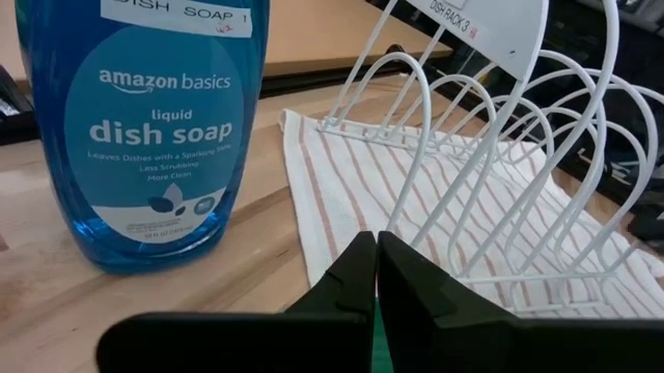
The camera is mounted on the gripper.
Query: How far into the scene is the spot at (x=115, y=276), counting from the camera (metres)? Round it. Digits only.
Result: 0.20
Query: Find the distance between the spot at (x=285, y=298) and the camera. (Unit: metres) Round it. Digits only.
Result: 0.23
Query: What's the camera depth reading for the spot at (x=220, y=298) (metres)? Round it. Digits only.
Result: 0.21
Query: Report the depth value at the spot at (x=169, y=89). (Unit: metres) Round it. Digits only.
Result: 0.14
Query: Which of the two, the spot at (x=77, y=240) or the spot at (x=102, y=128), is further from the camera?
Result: spot at (x=77, y=240)
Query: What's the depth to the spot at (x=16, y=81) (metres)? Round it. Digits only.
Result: 0.29
